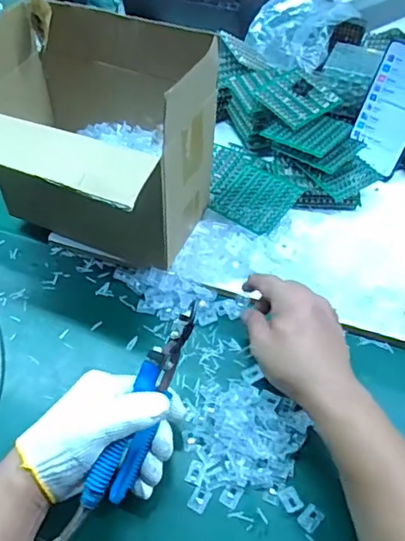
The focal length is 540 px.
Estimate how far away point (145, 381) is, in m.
0.46
